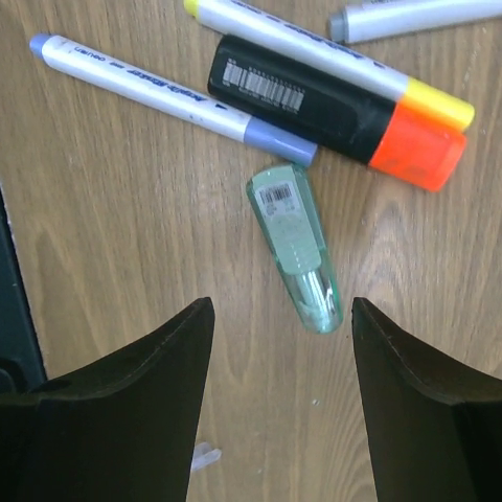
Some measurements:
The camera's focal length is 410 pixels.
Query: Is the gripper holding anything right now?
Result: No, its two dark fingers are open with nothing between them.
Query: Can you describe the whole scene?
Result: Several pens and markers lie near the top of a wood-grain surface, with a translucent green object bearing a barcode label below them. Two dark gripper fingers reach in from the bottom corners. Part of a dark object is visible at the left edge, and a small clear piece lies near the bottom.
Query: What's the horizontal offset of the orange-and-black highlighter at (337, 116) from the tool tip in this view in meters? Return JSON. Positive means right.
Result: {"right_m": 0.022}
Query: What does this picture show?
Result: It shows a robot gripper's view of several pens and markers and a translucent green object lying on a wooden surface.
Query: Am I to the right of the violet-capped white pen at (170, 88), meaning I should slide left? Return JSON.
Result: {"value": true}
